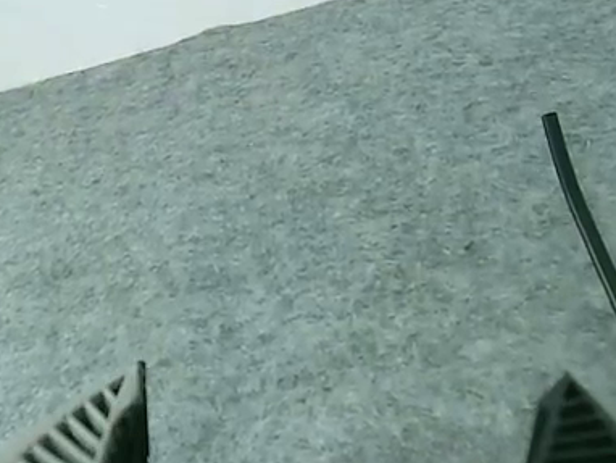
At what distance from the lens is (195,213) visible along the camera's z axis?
332 millimetres

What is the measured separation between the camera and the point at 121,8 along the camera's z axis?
1.451 feet

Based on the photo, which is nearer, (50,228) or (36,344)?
(36,344)

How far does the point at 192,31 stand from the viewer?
0.455 metres

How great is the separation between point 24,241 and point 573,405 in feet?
0.985

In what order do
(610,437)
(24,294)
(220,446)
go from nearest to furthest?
(610,437) < (220,446) < (24,294)

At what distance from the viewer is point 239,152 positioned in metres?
0.358

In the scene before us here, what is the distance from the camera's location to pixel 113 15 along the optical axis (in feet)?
1.457

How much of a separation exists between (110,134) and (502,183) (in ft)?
0.704

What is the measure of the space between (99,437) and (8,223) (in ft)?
0.966

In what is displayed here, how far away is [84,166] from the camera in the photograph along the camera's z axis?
38.4 cm

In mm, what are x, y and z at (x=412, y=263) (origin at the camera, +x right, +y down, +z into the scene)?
(39, 12, 280)

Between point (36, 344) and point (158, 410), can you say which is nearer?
point (158, 410)

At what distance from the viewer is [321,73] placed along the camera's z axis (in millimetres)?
390

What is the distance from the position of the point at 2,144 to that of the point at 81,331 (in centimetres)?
18.4

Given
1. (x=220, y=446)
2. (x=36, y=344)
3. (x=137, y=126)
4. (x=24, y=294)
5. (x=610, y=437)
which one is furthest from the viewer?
(x=137, y=126)

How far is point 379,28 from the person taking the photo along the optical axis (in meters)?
0.409

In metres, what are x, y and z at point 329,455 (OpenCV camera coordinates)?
(0.007, 0.071, 0.229)

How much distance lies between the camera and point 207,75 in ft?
1.378

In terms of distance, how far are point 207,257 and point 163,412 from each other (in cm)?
7.7

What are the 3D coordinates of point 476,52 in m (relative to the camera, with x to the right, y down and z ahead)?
(0.081, -0.087, 0.369)

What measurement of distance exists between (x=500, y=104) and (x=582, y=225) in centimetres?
8.3
